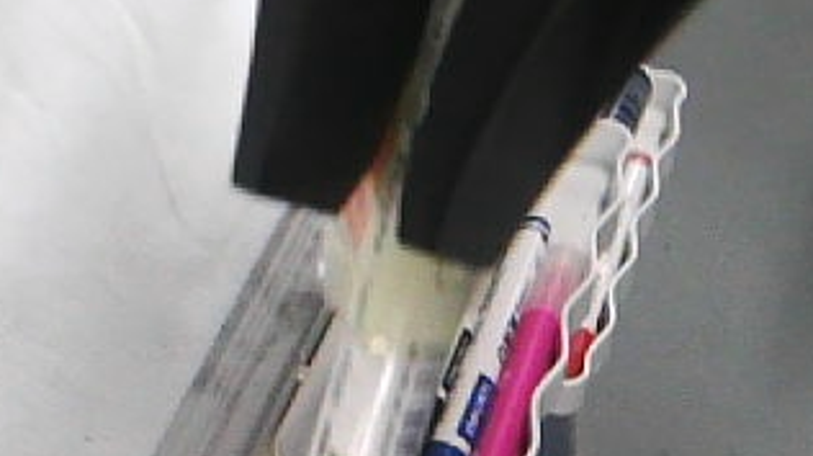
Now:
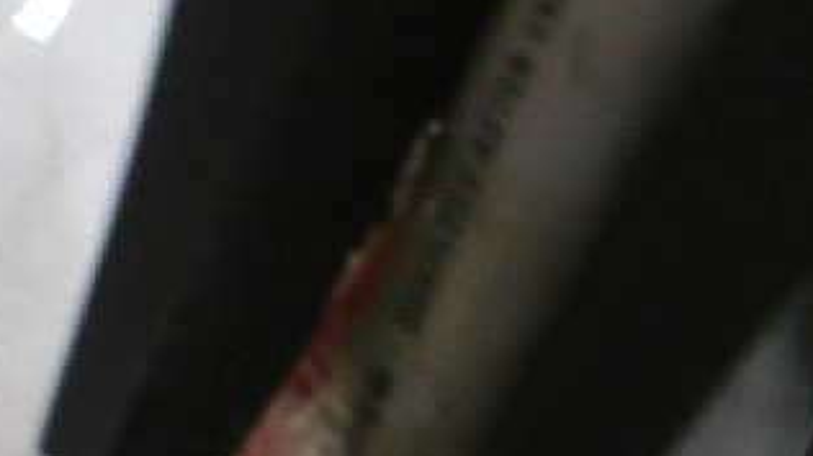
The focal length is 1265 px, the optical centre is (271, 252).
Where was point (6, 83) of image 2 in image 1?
out of view
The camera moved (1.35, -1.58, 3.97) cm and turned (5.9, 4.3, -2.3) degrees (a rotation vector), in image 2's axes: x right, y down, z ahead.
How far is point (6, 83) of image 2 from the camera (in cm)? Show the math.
Same point in image 1: out of view, so can't triangulate
Estimated depth ≈ 30.1 cm
